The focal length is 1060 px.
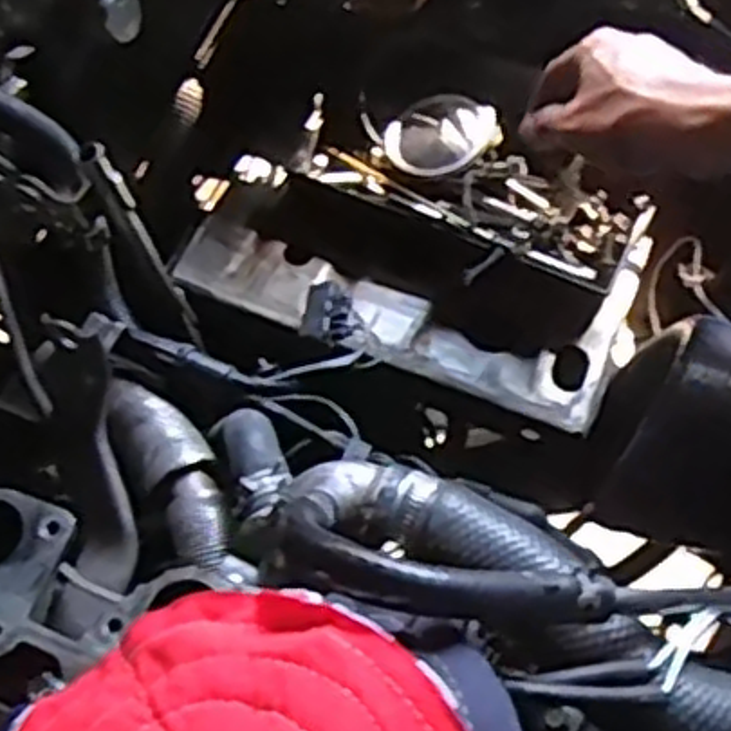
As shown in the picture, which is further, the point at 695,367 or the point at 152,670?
the point at 695,367

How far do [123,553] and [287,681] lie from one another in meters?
0.206

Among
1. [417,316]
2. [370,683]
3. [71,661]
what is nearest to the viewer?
[370,683]

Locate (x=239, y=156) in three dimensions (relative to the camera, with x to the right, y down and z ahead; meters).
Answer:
(-0.088, -0.146, 0.733)

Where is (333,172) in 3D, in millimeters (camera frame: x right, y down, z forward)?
(-22, -130, 707)

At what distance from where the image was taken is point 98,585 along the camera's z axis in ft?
1.702

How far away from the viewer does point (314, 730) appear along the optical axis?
0.336m

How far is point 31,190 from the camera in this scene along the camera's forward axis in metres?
0.506

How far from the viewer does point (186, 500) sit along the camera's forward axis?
52.8 cm

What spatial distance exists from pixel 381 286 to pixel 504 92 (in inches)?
5.91

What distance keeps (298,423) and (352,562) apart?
0.195 m

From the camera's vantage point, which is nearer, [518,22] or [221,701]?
[221,701]

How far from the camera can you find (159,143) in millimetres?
739

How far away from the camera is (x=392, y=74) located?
704 millimetres

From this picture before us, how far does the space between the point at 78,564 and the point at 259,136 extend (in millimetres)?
334

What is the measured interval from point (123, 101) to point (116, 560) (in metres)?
0.344

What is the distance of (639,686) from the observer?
399 mm

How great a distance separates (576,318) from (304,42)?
0.847ft

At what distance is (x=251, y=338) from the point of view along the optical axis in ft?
2.185

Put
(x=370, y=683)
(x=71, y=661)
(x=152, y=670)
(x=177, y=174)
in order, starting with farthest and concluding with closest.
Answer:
(x=177, y=174) > (x=71, y=661) > (x=152, y=670) > (x=370, y=683)

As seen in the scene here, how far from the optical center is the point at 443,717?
0.332 meters

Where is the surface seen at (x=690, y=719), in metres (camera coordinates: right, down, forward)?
(0.119, 0.129, 0.404)
